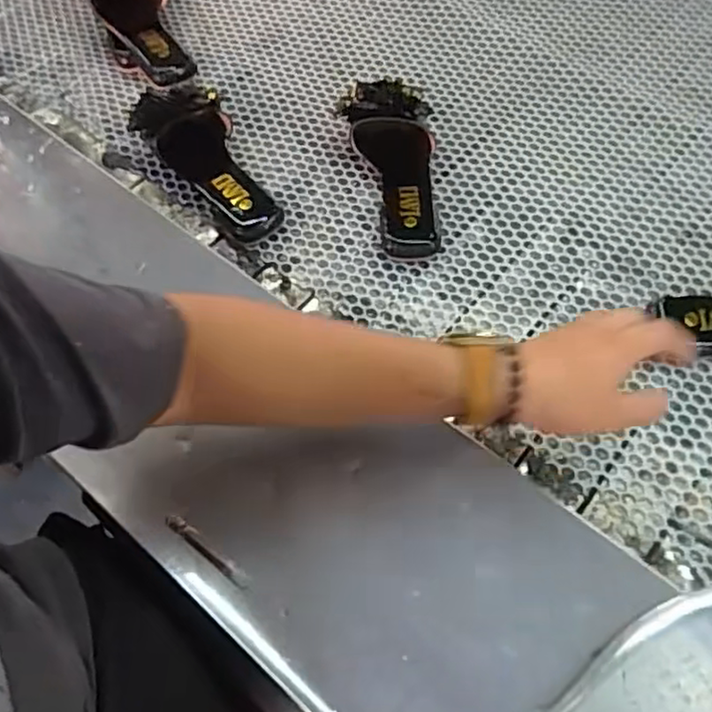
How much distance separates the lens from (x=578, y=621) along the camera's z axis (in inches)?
18.90

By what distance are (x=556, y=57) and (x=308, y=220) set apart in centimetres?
40.9

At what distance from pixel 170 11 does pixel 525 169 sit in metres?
0.545

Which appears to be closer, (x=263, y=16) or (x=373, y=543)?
(x=373, y=543)

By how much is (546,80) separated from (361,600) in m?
0.669

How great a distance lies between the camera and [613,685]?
45.2 cm

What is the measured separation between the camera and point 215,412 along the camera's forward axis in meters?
0.490

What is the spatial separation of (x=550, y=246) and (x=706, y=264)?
0.163 m

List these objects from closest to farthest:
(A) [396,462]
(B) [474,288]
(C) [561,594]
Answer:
(C) [561,594] → (A) [396,462] → (B) [474,288]

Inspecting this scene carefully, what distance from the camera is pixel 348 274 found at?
68.8cm

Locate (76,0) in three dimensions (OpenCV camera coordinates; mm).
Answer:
(-398, -506, 932)

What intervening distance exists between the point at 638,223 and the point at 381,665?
0.526 m

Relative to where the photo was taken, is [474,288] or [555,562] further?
[474,288]

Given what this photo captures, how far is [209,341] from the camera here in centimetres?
47.4

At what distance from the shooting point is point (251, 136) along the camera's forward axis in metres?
0.794

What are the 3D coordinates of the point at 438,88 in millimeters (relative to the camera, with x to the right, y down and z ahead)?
(104, -338, 828)

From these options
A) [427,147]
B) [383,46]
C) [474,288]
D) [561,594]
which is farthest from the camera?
[383,46]

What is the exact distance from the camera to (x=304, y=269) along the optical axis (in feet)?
2.269

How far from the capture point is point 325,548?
53.4cm

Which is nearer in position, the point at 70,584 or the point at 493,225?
the point at 70,584

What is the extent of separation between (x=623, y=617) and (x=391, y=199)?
462 millimetres

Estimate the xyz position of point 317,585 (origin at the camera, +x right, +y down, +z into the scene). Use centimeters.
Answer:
(-3.1, 18.2, 52.1)

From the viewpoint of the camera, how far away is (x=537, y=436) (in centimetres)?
59.5
